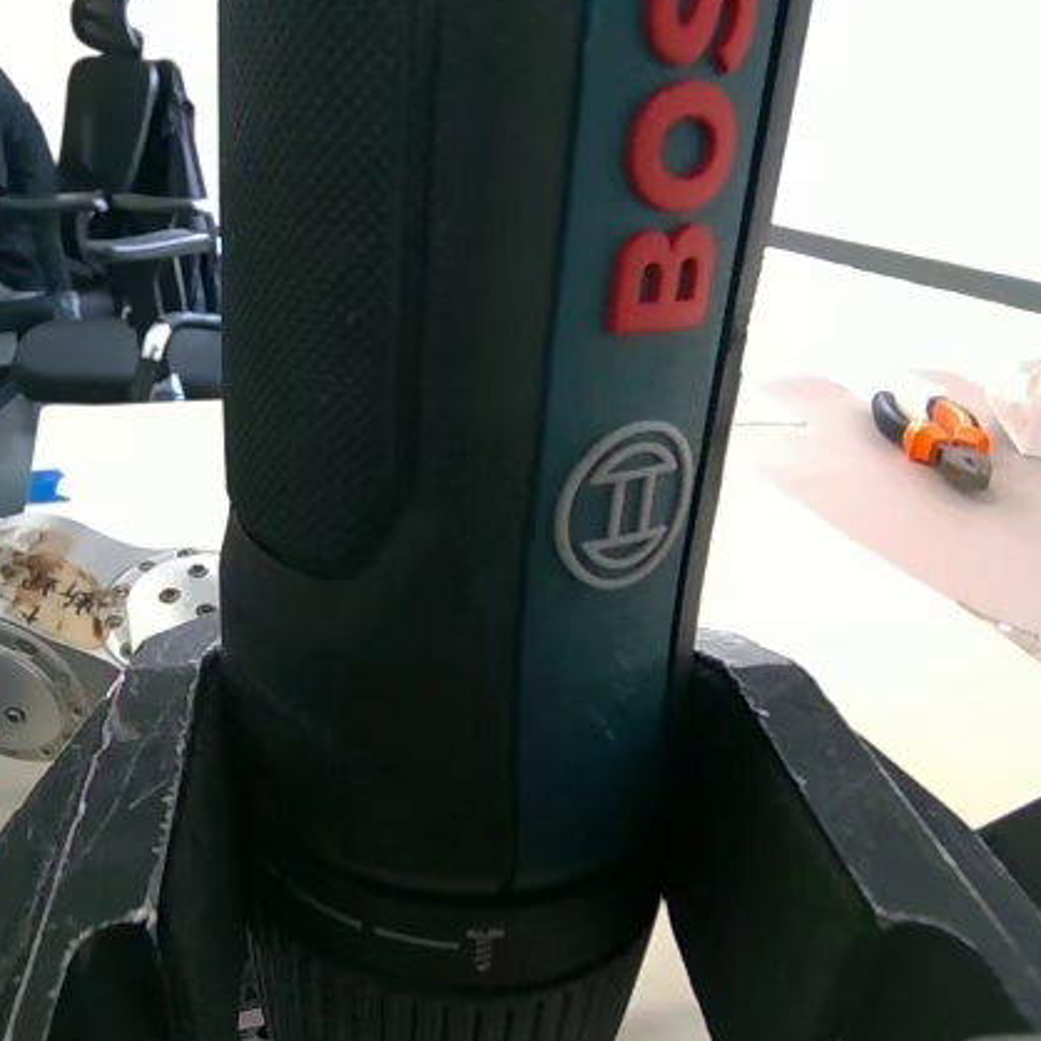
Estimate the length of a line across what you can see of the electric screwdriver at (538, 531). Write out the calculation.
Real size ≈ 3.3 cm
Edge pixels: (230, 531), (706, 531)
Size in pixels = 706 − 230 = 476 px
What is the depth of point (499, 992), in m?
0.075
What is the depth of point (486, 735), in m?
0.066
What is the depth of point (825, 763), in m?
0.065
